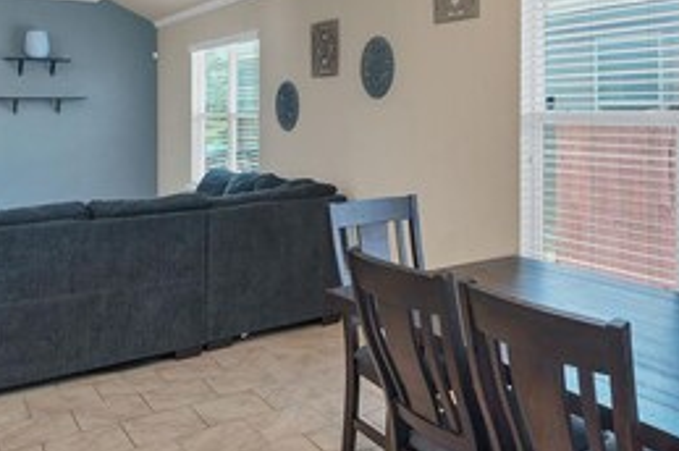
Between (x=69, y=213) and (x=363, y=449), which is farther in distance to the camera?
(x=69, y=213)

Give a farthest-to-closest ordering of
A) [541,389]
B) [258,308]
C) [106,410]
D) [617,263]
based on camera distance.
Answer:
1. [258,308]
2. [106,410]
3. [617,263]
4. [541,389]

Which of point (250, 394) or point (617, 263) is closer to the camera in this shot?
point (617, 263)

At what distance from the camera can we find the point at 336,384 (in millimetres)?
3846

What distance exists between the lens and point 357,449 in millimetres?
3145

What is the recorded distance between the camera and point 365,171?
191 inches

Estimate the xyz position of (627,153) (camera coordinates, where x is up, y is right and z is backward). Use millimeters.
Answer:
(312, 1265, -2932)

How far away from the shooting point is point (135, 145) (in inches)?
343

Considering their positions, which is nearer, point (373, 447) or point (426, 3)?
point (373, 447)

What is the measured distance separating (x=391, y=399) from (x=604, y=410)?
74 cm

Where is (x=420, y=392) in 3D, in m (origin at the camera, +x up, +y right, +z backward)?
(-0.42, 0.23, -1.94)

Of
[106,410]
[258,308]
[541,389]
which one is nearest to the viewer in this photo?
[541,389]

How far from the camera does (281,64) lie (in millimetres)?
5897

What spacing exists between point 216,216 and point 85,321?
2.67ft

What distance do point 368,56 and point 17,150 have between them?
4.94 metres

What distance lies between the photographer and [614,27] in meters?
2.91

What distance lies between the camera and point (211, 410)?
3640 mm

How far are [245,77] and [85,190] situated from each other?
2.74m

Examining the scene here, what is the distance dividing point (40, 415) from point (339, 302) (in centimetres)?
189

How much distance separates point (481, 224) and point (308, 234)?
48.2 inches

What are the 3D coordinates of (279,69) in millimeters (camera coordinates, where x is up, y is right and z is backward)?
(1320, -465, -5951)

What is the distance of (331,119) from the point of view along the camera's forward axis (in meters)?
5.23

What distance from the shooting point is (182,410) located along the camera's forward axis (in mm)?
3667
